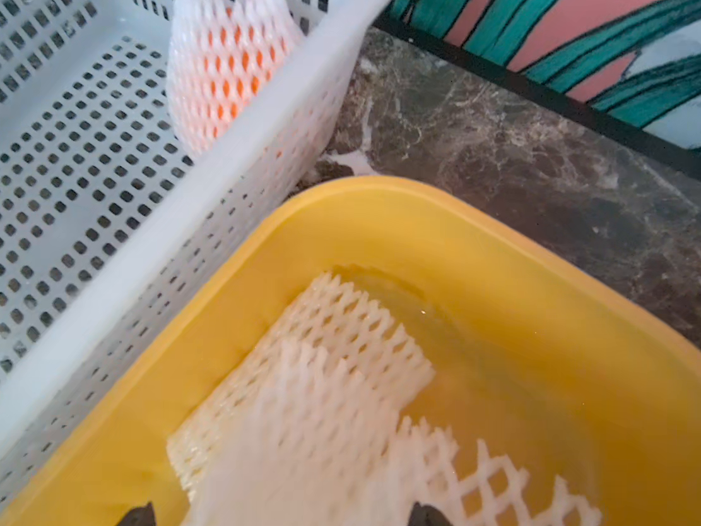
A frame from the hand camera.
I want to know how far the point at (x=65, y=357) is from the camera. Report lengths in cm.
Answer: 9.4 centimeters.
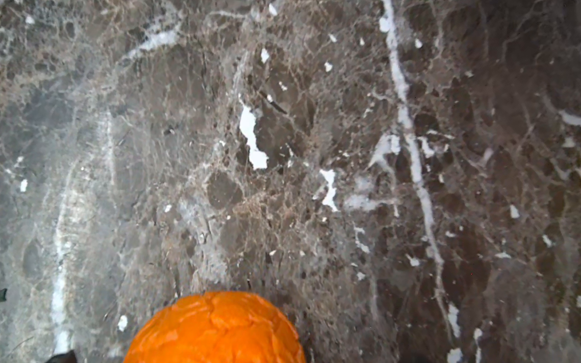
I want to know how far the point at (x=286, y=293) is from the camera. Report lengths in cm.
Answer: 14.9 centimeters.
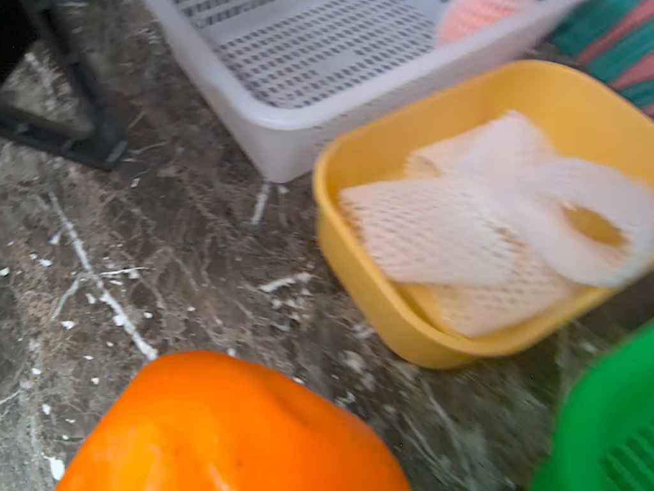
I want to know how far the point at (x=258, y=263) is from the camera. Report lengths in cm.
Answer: 32.2 centimeters.
